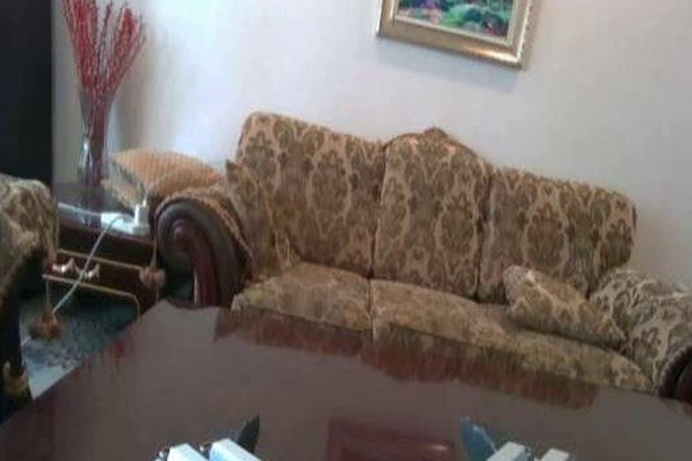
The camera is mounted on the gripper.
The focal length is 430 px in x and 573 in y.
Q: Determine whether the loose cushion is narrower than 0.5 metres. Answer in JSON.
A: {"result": true}
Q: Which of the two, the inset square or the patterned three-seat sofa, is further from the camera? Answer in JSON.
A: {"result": "patterned three-seat sofa"}
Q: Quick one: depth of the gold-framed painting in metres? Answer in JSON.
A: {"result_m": 2.30}
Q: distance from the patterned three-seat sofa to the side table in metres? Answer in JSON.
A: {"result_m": 1.38}
